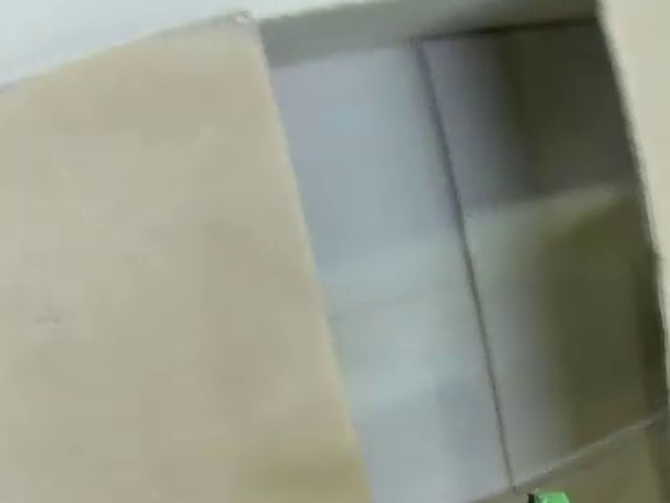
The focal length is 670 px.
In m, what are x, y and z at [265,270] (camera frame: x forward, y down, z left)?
(0.173, 0.005, 0.018)

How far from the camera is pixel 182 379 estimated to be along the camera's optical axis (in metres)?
0.18

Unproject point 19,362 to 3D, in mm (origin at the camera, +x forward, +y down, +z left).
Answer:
(177, 31, 92)

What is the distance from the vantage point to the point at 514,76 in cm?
34.1

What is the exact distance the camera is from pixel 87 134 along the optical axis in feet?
0.55

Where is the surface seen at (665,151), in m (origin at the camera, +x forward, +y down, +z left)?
(0.215, -0.037, -0.117)

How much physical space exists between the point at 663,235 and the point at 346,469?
133mm

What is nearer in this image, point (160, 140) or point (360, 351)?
point (160, 140)

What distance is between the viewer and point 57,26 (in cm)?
19.5

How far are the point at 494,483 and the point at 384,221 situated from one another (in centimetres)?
16.0

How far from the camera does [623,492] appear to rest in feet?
1.04

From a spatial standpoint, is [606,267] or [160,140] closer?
[160,140]

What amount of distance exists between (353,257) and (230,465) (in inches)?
6.21

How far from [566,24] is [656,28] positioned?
5.48 inches

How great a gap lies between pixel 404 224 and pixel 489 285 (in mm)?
57

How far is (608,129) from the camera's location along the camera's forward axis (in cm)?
35.9

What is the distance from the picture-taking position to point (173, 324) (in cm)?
17.5

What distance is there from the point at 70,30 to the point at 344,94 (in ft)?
0.49

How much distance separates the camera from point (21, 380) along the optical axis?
0.583 feet

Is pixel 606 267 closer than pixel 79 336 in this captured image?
No

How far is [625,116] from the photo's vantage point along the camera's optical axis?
36.2cm
